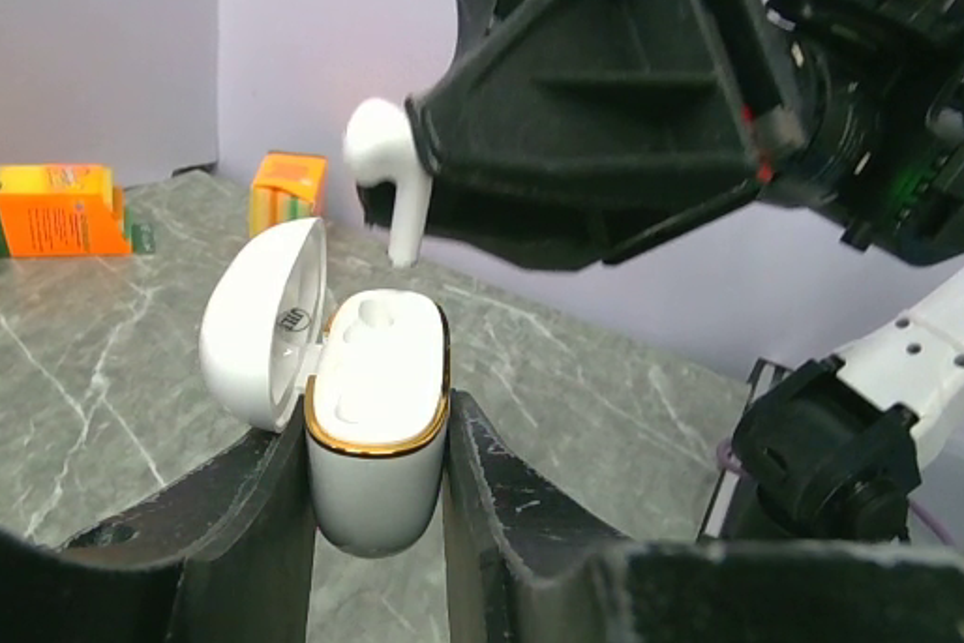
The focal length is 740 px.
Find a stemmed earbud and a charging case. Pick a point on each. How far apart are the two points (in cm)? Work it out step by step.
Stemmed earbud: pixel (387, 164), depth ≈ 12.9 cm
Charging case: pixel (376, 435), depth ≈ 10.8 cm
Difference across the image ≈ 4.4 cm
Depth difference = 12.9 − 10.8 = 2.1 cm
Straight-line distance = √(difference across the image² + depth difference²) = √(4.4² + 2.1²) = 4.9 cm
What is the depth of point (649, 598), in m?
0.032
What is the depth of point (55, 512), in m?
0.449
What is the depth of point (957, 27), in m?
0.231
